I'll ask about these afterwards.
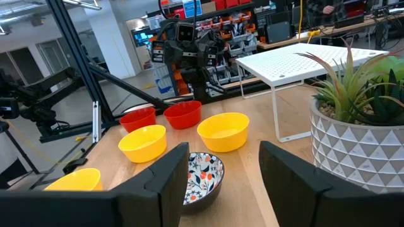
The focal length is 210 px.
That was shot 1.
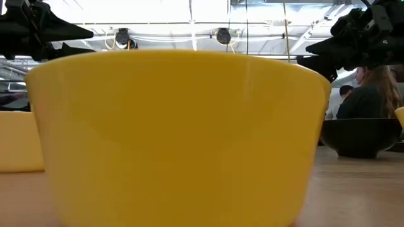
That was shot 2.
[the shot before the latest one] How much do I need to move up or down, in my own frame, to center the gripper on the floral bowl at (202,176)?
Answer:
16.3 cm down
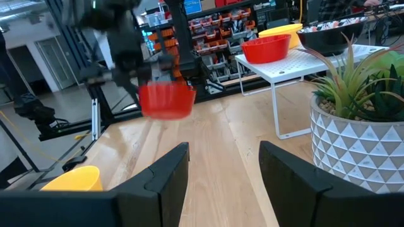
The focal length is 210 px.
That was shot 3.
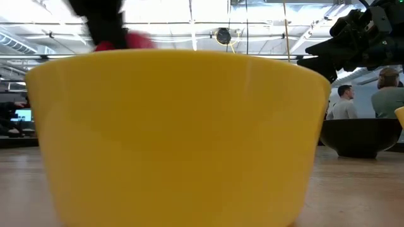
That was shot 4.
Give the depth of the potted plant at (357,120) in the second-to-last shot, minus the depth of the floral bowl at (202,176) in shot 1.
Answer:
-11.9 cm
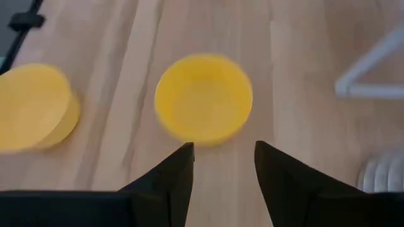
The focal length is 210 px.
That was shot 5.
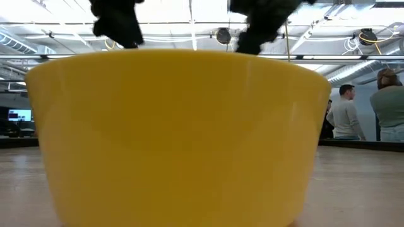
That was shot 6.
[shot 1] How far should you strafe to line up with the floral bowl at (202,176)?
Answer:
1.2 cm left
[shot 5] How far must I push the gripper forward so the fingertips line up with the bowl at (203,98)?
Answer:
18.9 cm
